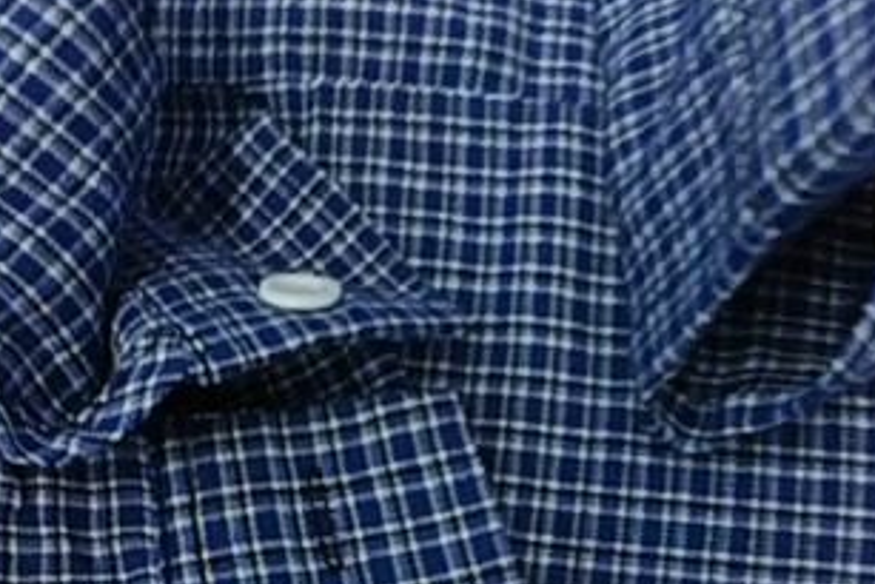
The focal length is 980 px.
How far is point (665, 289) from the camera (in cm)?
14.2
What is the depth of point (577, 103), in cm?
17.2
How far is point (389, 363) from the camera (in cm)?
16.3
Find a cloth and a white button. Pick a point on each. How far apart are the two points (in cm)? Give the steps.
Cloth: pixel (808, 118), depth ≈ 11.1 cm
White button: pixel (286, 289), depth ≈ 16.1 cm
Offset across the image ≈ 7.2 cm
Depth offset = 16.1 − 11.1 = 5.0 cm
Total distance = √(offset across the image² + depth offset²) = √(7.2² + 5.0²) = 8.8 cm
